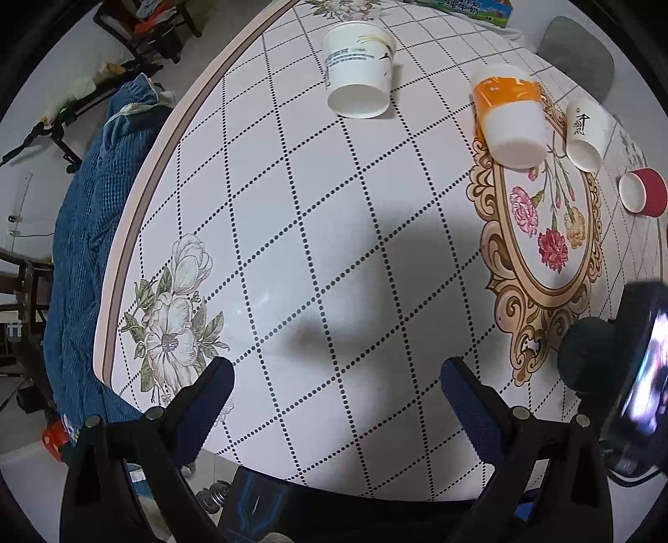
How far does the spot at x=284, y=223 sit from the spot at x=356, y=306?
A: 12.4 cm B: 8.9 cm
Answer: B: 8.9 cm
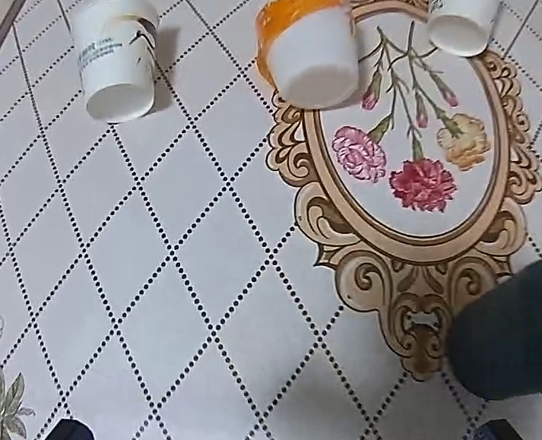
How far does the spot at x=212, y=390 sit from the spot at x=156, y=330?
A: 2.6 cm B: 5.5 cm C: 1.2 cm D: 0.5 cm
Answer: B: 5.5 cm
